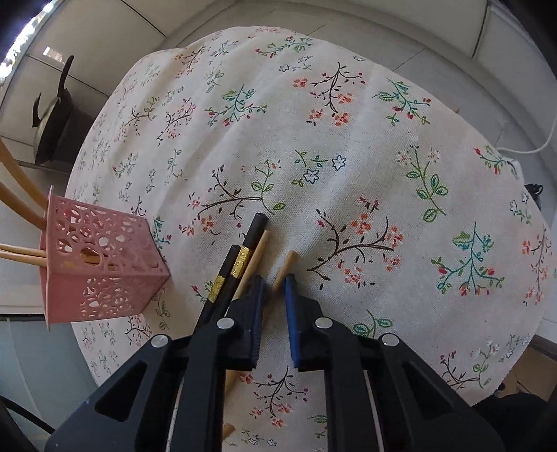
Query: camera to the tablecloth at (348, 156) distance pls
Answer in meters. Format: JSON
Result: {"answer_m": 0.116}
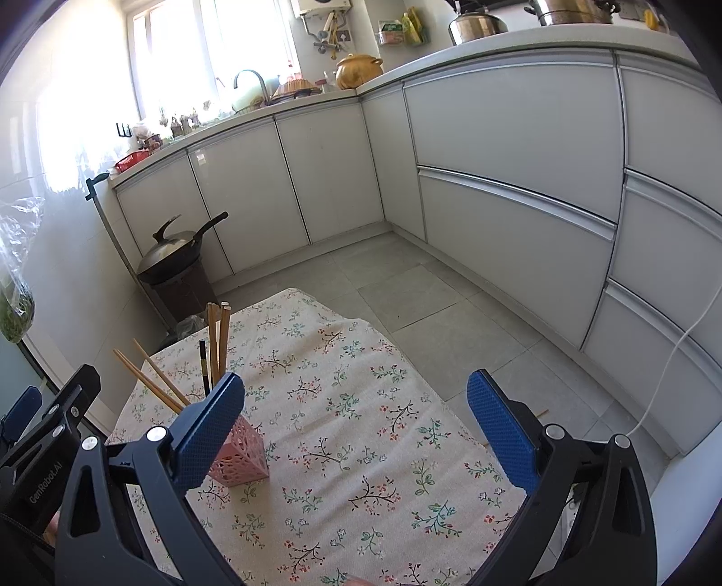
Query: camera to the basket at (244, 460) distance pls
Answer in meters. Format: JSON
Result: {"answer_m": 0.261}
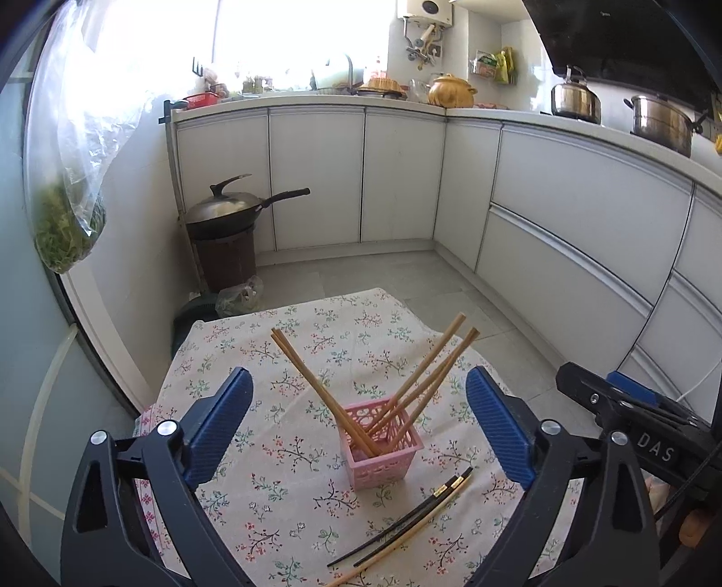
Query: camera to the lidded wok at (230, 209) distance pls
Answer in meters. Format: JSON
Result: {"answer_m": 0.807}
